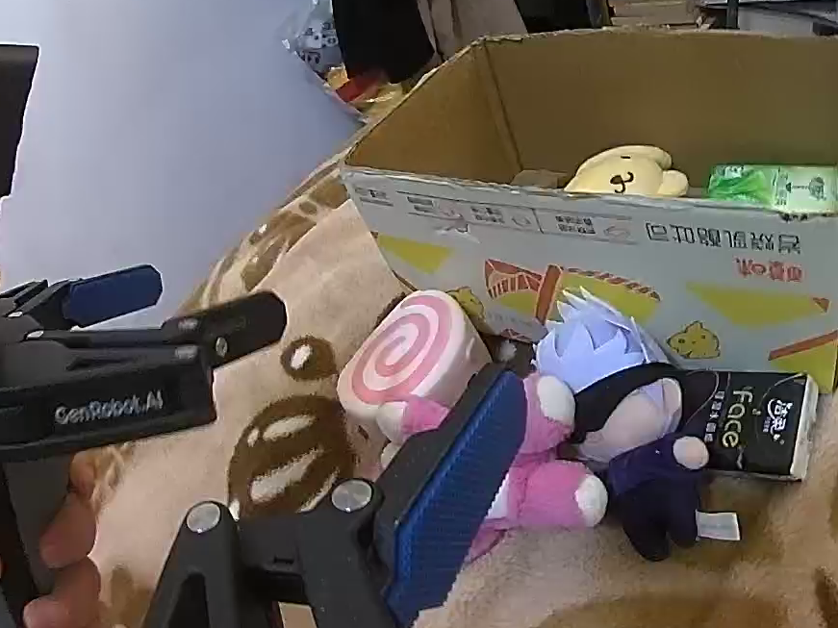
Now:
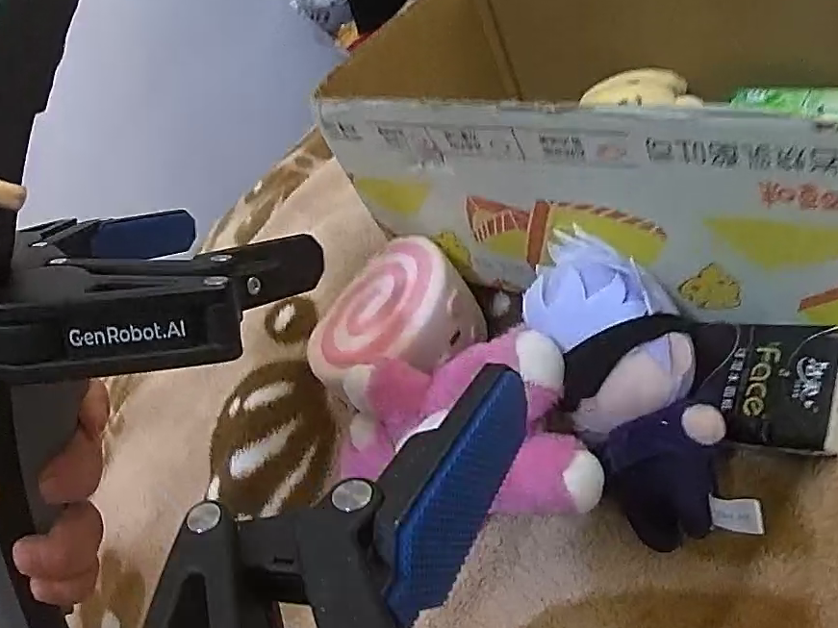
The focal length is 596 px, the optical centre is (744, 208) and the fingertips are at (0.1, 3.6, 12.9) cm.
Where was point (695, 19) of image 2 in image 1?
[679, 101]
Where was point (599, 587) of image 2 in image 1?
[602, 592]
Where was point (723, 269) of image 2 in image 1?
[705, 326]
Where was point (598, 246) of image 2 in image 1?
[603, 307]
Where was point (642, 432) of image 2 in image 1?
[638, 460]
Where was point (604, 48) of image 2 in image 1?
[597, 123]
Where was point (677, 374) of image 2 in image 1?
[668, 412]
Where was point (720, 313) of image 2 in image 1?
[702, 362]
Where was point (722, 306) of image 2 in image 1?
[703, 356]
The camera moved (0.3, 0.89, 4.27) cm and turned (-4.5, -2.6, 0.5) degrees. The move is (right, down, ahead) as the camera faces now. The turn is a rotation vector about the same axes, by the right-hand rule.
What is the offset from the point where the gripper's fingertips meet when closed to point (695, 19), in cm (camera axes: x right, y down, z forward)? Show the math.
Same point in image 1: (679, 101)
Lens distortion: too large to triangulate
Depth by eye: about 29.4 cm
Right of the camera: about -2.5 cm
Down from the camera: about -9.7 cm
Offset = (right, down, depth) - fingertips = (-2.5, -9.7, 29.4) - (0.1, 3.6, 12.9) = (-2.6, -13.3, 16.5) cm
Between the fingers? no
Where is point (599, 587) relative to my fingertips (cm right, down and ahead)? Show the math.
Same point in image 1: (602, 592)
Lens distortion: too large to triangulate
Depth by eye: about 17.4 cm
Right of the camera: about -5.1 cm
Down from the camera: about 13.3 cm
Offset = (right, down, depth) - fingertips = (-5.1, 13.3, 17.4) - (0.1, 3.6, 12.9) = (-5.2, 9.7, 4.5) cm
Between the fingers? no
